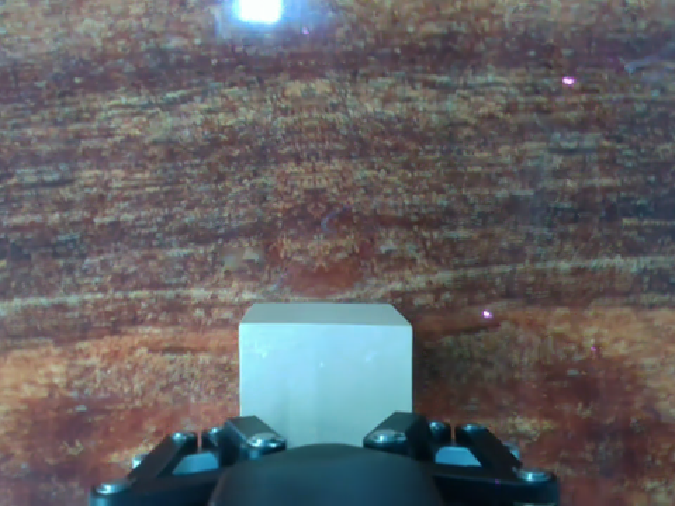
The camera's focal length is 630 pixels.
The photo places the point at (90, 269) at a depth of 26.8 centimeters.
The segment joining the point at (90, 269) and the point at (117, 257) has a length of 1.2 centimeters.
In camera coordinates, the point at (144, 189) has a depth of 26.7 centimeters.
The distance from the camera to the point at (573, 309) comes out to 27.4 centimeters.
The actual distance between the point at (573, 309) and the point at (488, 360) is close to 4.2 centimeters.
